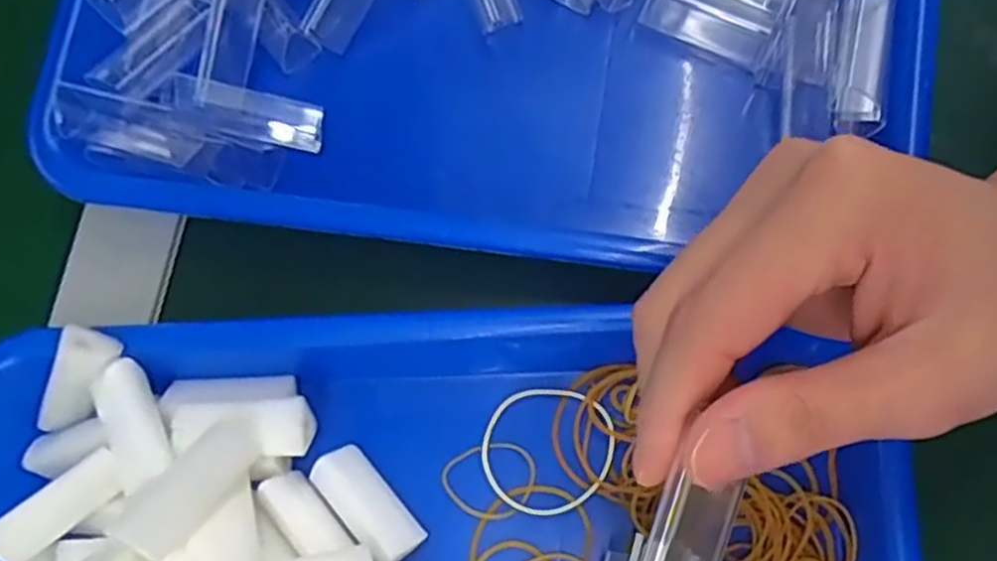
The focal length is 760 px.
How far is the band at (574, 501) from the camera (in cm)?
28.2
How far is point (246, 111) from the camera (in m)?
0.292
